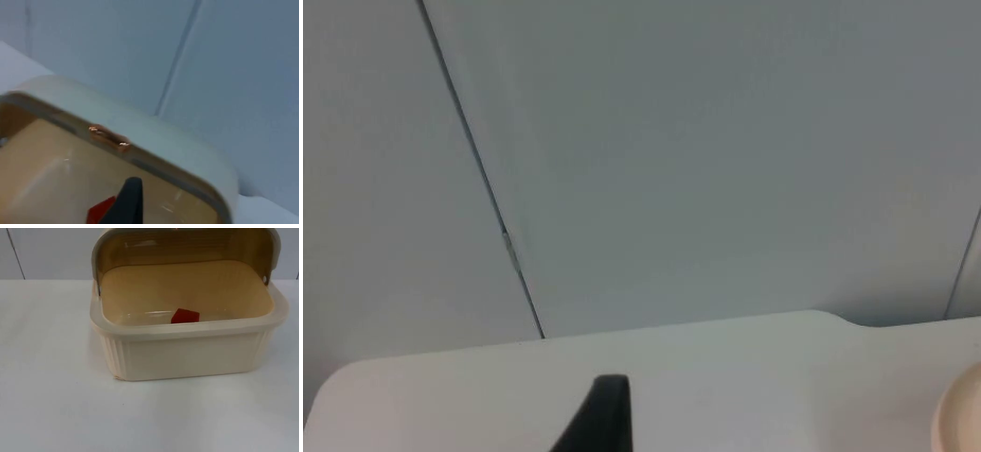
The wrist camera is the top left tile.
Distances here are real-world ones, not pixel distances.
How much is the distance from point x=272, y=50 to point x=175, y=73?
Around 17.9 cm, point to point.

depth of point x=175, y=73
55.3 cm.

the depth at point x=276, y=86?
Point x=276, y=86 sits about 46.3 cm away.

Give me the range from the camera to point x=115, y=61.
I'd say 61.9 cm.

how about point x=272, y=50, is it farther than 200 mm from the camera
yes

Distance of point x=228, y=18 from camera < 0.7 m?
yes

